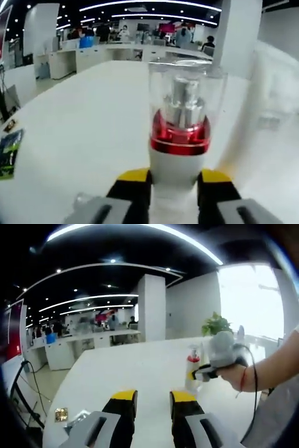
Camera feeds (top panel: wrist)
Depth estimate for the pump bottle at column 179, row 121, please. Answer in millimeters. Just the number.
74
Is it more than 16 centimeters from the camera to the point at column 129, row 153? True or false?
True.
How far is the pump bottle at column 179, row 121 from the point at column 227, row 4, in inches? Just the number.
117.5
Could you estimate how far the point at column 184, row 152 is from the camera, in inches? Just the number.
2.9
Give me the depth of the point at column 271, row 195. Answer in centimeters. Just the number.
11.2
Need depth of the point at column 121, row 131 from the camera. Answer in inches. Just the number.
10.5
